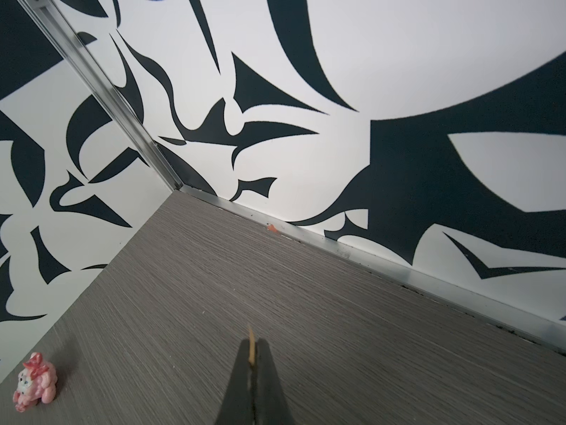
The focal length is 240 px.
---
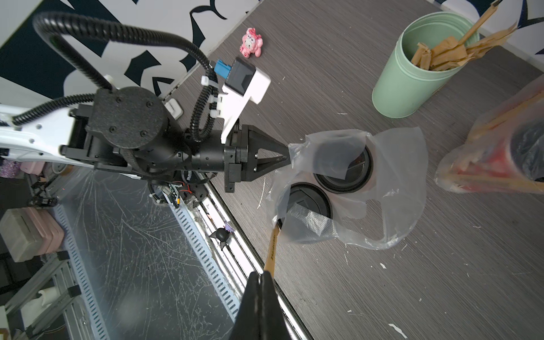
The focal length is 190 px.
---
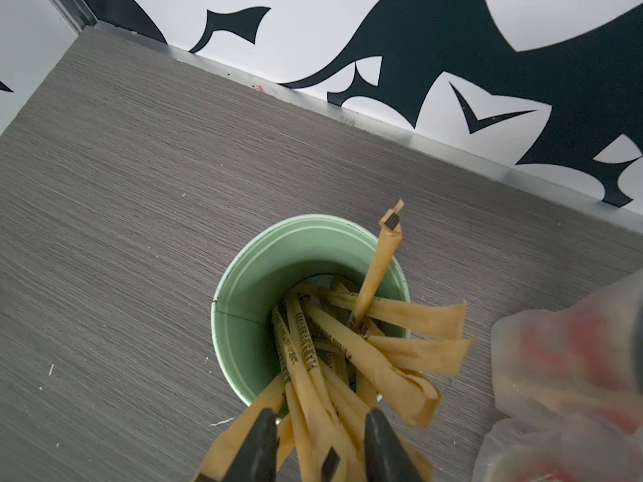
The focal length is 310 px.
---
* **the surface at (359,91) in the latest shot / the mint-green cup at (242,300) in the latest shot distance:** 292 mm.
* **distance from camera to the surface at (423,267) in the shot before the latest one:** 386 mm.
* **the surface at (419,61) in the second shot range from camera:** 307 mm.
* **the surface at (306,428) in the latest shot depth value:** 116 mm.
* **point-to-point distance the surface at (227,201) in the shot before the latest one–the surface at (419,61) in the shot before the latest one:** 473 mm.
